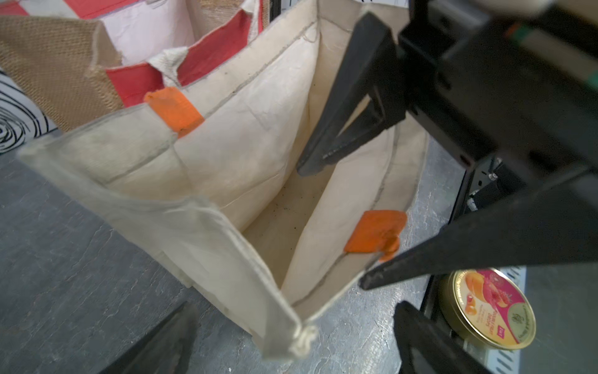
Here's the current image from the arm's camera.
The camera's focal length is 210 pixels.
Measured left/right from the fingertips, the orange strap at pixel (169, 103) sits 9.2cm to the left.
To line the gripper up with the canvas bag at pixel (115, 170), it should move 10.1cm to the left and 4.4cm up.
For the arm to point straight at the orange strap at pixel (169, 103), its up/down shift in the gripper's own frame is 7.1cm up.
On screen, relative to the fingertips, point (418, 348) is lower.
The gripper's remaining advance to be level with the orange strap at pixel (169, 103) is 9.9cm.
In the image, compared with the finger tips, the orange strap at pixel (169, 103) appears higher.
